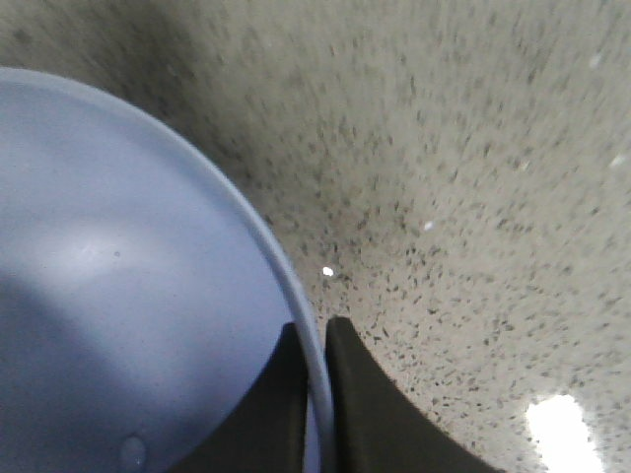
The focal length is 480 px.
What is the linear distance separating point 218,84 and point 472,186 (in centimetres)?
11.0

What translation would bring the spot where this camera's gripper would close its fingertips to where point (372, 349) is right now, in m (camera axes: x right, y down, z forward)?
(0.020, 0.016, 0.071)

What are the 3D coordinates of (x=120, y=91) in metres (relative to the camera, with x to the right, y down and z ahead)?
(-0.082, -0.056, 0.200)

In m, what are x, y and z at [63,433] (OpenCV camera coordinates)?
(-0.079, 0.064, 0.151)

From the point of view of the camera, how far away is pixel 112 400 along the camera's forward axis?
0.150 meters

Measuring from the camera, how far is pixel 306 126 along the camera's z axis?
19.3 centimetres

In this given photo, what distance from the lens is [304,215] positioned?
19.1 cm

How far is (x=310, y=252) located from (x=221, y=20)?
4.03 inches

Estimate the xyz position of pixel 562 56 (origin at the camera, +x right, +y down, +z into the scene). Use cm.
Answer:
(9.4, -6.6, 18.9)

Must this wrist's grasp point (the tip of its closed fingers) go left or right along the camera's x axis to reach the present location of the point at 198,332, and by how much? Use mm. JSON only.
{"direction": "left", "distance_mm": 37}

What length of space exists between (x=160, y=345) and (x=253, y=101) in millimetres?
102

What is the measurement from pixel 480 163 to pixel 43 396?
17.1 cm

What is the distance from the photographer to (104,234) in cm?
14.6

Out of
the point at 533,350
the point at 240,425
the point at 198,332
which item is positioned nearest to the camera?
the point at 240,425

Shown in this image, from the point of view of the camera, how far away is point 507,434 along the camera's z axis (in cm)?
18.2

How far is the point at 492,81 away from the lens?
19.0cm

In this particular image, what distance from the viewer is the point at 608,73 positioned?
0.187m

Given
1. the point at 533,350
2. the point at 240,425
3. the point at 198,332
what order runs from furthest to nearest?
the point at 533,350, the point at 198,332, the point at 240,425

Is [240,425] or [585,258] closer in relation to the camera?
[240,425]

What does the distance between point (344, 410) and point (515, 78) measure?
0.159 metres

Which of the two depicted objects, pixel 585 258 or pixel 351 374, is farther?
pixel 585 258

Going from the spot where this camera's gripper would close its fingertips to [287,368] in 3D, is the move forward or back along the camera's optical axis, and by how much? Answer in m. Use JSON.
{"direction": "back", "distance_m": 0.027}

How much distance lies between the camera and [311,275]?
7.49 inches

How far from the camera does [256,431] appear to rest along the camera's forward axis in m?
0.071

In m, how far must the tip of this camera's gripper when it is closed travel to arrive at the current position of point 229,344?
0.039

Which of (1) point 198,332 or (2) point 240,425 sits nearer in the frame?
(2) point 240,425

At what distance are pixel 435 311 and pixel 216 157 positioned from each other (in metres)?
0.106
